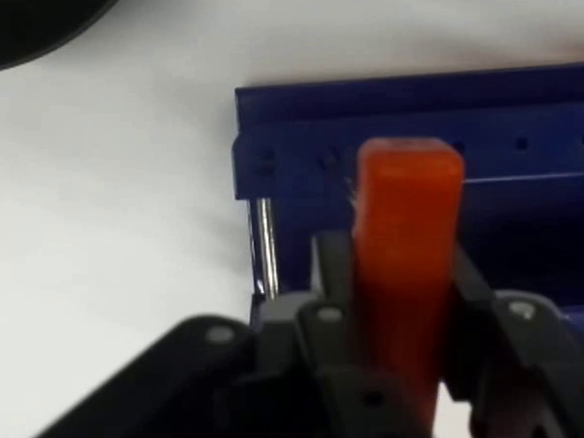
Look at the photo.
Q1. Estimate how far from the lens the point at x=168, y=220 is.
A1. 33.3 cm

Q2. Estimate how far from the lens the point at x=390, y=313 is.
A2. 14.3 cm

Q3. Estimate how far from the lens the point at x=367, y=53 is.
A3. 32.4 cm

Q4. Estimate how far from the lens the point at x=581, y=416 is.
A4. 9.2 cm

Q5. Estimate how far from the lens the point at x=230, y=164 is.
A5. 33.0 cm

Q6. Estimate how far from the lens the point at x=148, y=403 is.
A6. 9.9 cm

